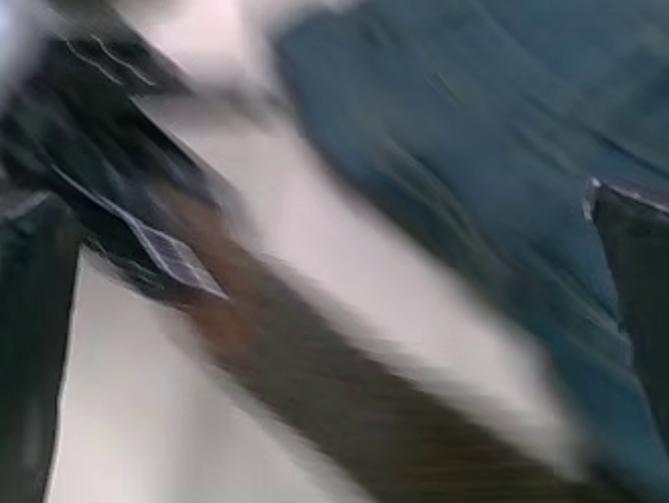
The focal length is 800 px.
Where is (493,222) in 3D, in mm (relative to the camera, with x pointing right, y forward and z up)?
(49, 251, 10)

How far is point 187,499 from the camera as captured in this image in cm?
20.6

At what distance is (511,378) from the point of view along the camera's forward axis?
0.214 meters

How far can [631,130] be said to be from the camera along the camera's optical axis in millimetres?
272

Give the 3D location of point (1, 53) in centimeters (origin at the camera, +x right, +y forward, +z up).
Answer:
(-9.1, 20.6, 5.4)

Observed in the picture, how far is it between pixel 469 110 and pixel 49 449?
0.777 ft

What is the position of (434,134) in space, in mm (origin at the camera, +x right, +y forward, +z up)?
(36, 289, 43)

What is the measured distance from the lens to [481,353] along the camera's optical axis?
0.223m

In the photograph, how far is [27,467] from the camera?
77 mm

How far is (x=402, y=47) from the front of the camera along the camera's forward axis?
33.4 cm

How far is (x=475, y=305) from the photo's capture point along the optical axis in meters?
0.238

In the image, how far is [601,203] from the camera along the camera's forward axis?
0.102m

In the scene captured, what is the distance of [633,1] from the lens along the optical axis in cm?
32.6
